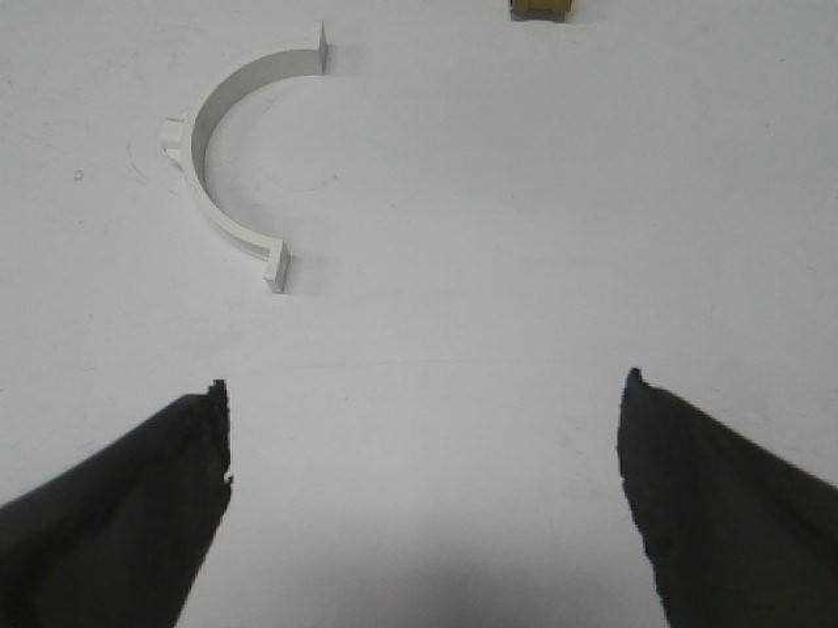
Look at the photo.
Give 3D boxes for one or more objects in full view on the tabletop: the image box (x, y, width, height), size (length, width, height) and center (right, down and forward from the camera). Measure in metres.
white curved plastic part: [161, 22, 166, 271], [0.152, 0.078, 0.019], [-0.095, -0.086, 0.333] m

